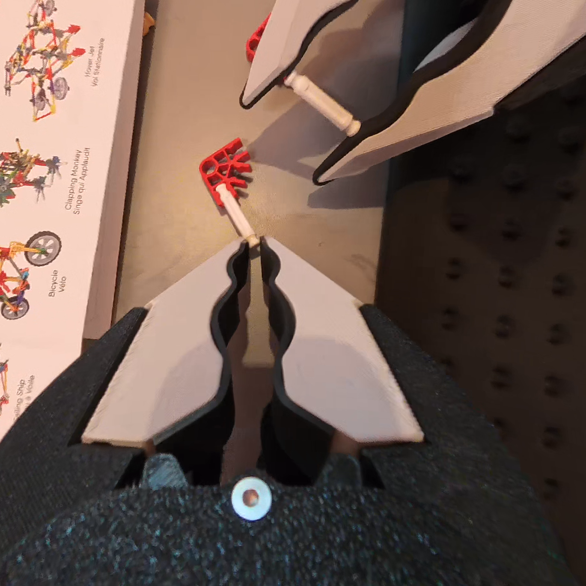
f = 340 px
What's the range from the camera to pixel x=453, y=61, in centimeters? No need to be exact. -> 11 centimeters
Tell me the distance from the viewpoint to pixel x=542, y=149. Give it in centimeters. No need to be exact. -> 16 centimeters
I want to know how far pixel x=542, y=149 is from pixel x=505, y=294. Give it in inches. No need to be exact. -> 3 inches
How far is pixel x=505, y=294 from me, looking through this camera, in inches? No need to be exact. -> 6 inches
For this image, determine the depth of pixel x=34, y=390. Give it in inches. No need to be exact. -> 5 inches
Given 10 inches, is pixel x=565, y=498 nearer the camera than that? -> yes
